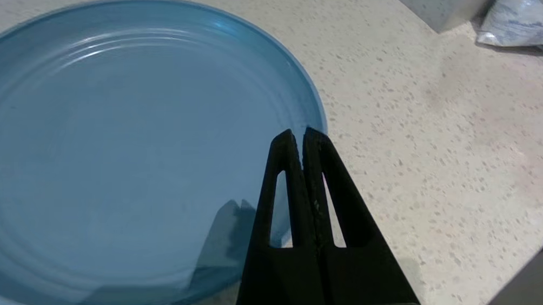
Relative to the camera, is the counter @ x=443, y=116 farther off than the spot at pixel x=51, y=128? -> Yes.
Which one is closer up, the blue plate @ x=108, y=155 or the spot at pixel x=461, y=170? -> The blue plate @ x=108, y=155.
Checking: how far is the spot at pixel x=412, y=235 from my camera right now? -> About 203 mm.
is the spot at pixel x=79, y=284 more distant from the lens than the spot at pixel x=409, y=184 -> No.
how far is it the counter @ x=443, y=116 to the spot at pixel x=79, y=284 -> About 254 mm.
